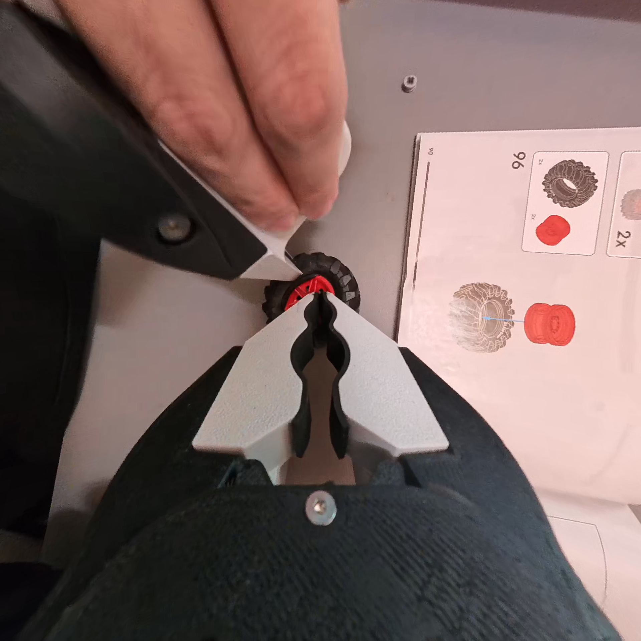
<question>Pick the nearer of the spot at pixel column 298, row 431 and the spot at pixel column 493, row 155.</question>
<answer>the spot at pixel column 298, row 431</answer>
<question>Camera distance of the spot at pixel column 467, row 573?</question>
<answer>approximately 42mm</answer>
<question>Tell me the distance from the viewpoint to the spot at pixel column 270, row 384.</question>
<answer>approximately 80mm</answer>
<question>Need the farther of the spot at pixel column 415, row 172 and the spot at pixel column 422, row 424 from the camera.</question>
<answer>the spot at pixel column 415, row 172</answer>
